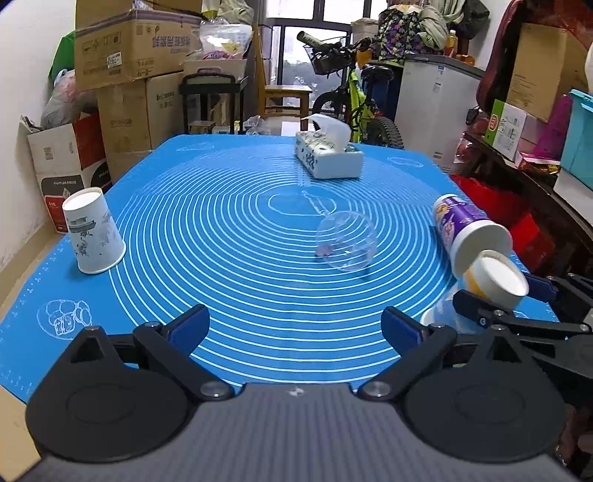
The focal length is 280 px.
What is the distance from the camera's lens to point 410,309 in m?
0.26

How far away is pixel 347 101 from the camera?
1.44 m

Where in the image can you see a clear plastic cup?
[344,241]

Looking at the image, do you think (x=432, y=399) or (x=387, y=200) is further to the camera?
(x=387, y=200)

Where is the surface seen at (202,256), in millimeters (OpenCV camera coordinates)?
(-108, 15, 299)

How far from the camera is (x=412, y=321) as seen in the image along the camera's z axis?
113 mm

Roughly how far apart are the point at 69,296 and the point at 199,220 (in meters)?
0.20

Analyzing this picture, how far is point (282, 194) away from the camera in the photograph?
1.392 ft

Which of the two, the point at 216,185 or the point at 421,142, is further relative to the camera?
the point at 421,142

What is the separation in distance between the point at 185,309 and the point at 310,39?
1.50 meters

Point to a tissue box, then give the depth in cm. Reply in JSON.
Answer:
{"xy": [325, 156], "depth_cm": 45.3}

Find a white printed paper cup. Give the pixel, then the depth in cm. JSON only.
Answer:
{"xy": [93, 237], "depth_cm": 23.8}

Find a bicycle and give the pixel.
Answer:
[355,96]

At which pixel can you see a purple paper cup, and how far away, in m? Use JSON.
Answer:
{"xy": [466, 230], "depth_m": 0.264}

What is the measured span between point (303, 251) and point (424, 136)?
1.45m

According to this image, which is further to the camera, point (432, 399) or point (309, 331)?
point (309, 331)

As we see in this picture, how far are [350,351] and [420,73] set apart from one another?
1.76 meters

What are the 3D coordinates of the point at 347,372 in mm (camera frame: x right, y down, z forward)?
(40, 103, 203)

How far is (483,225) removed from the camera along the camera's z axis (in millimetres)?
251

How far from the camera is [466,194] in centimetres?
100.6

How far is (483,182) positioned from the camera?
1075 millimetres

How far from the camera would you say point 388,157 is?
0.62 metres
